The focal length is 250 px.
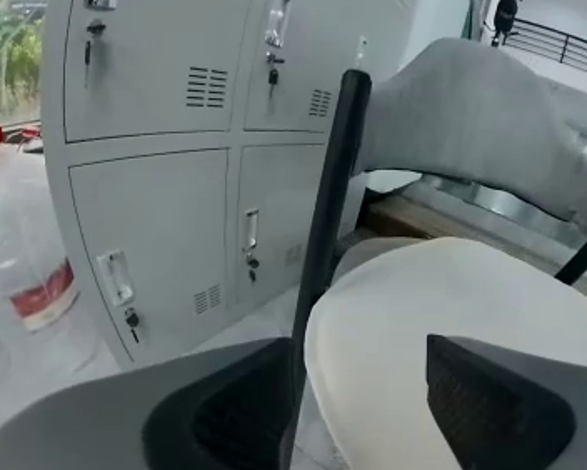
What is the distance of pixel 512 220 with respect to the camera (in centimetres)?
94.7

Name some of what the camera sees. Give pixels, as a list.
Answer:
- cushion (466,312)

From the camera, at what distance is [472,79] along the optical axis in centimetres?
33.2

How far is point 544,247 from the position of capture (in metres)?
0.844

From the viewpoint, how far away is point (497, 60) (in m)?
0.310

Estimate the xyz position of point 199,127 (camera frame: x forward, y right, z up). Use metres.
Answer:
(0.410, -0.164, 0.175)

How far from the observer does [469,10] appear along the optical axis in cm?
104.2

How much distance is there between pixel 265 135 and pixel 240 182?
11.0cm

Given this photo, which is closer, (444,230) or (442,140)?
(442,140)

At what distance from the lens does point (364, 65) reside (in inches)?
23.80

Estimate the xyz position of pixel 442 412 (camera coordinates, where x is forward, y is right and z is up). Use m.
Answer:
(0.070, 0.048, -0.066)

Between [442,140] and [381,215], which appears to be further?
[381,215]

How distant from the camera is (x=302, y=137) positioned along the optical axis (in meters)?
0.592

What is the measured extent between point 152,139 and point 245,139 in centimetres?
17.6

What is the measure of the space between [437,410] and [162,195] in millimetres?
463

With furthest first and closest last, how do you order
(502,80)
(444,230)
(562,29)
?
(562,29)
(444,230)
(502,80)

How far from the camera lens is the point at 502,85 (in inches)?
12.47

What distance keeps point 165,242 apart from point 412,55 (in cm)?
93.5
